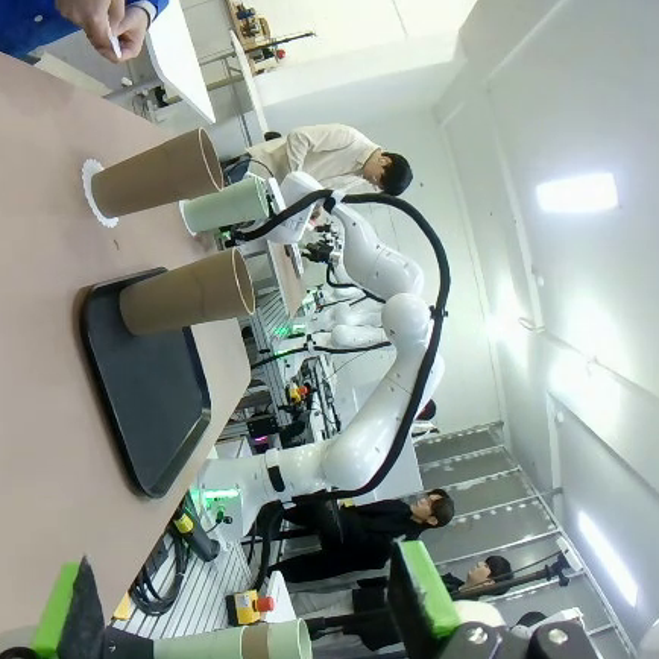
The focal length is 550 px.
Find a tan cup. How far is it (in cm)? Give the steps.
Location: (210, 289)
Edge pixels: (178, 267), (192, 324)
Span in the image = √((192 - 178)² + (324 - 267)²) = 59 px
Real span ≈ 7.2 cm
Distance = focal length · real span / span in the image = 550 · 7.2 / 59 = 67.1 cm
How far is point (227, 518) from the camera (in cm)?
117.9
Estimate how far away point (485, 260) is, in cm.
523.3
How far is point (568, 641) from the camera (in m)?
0.082
